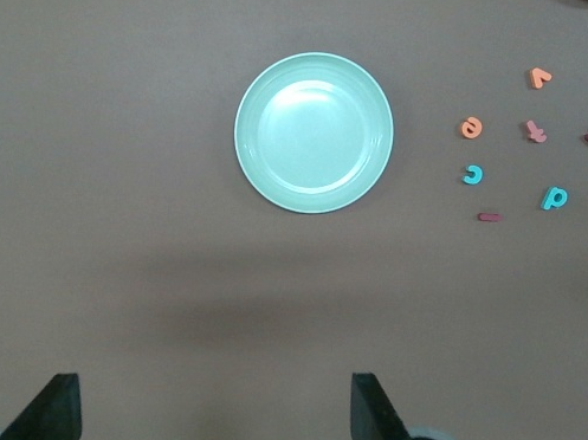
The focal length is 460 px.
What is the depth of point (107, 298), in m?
0.63
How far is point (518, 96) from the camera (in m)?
0.58
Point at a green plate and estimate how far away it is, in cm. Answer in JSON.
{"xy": [315, 116], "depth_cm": 58.3}
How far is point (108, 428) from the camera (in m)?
0.66
